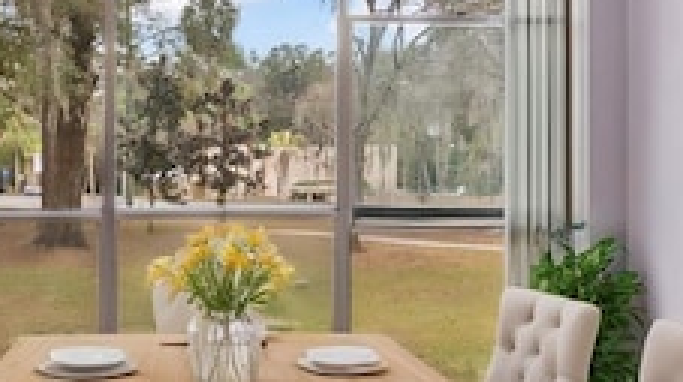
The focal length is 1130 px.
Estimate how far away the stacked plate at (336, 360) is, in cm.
270.7
